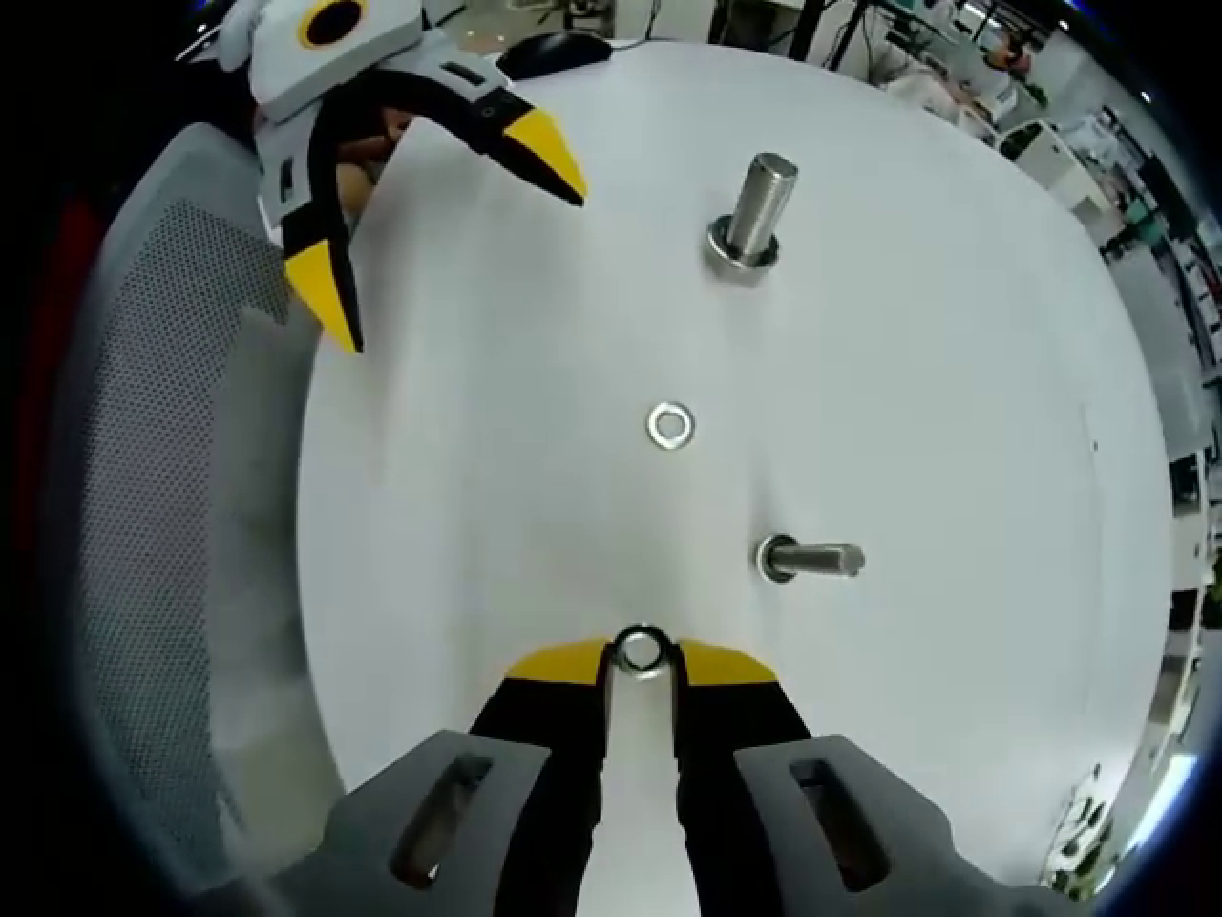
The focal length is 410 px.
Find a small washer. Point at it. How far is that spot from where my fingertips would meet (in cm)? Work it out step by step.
Where the fingertips would meet: pixel (635, 653), depth ≈ 12.5 cm
Small washer: pixel (669, 411), depth ≈ 16.3 cm
Forward = object depth - fingertip depth = 16.3 - 12.5 = 3.8 cm
Right of the fingertips ≈ 1.4 cm
Down from the fingertips ≈ -8.5 cm
Straight-line distance = sqrt(forward^2 + right^2 + down^2) = sqrt(3.8^2 + 1.4^2 + (-8.5)^2) = 9.4 cm
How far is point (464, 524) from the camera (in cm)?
15.3
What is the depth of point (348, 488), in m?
0.155
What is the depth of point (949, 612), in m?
0.147
